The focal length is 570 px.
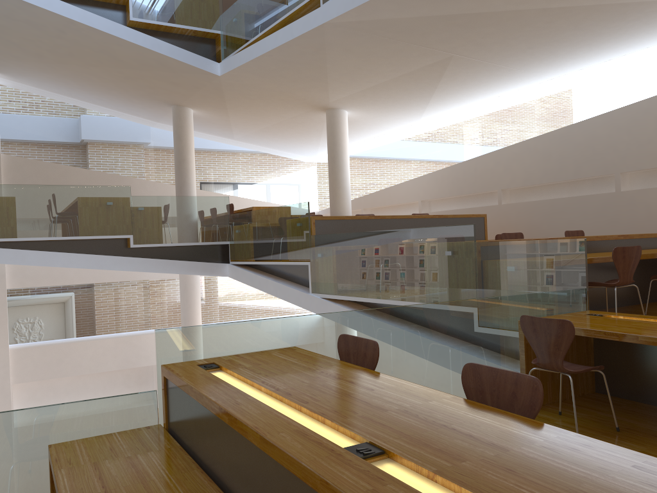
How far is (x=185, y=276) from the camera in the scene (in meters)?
12.0

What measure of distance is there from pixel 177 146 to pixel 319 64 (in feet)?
15.1

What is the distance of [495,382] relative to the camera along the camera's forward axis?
2111 mm

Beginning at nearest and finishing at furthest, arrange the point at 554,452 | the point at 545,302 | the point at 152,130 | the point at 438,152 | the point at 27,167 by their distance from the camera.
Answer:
the point at 554,452
the point at 545,302
the point at 438,152
the point at 27,167
the point at 152,130

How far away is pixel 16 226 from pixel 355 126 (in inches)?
273

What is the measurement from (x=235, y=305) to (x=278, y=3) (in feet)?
27.7

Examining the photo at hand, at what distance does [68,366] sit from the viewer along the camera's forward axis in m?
12.5

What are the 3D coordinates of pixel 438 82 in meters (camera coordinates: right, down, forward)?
(1.76, -2.63, 9.12)

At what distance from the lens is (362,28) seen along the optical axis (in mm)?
7135

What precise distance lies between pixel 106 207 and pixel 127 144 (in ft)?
17.1

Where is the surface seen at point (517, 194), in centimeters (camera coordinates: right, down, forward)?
(326, -89, 982)

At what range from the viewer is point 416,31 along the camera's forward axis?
283 inches

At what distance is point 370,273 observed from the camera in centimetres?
651

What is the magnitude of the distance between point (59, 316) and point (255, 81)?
7.04 metres

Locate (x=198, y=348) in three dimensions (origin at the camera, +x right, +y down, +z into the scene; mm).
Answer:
(-700, 551, 3066)

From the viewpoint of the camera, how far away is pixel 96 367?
1278cm

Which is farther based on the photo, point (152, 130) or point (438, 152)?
point (152, 130)

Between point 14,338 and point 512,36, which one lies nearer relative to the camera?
point 512,36

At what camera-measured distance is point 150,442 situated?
8.70ft

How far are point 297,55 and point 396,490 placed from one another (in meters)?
7.74

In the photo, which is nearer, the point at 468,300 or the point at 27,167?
the point at 468,300

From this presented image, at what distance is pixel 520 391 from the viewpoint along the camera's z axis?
6.56 feet

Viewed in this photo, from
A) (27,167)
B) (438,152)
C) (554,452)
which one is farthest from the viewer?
(27,167)
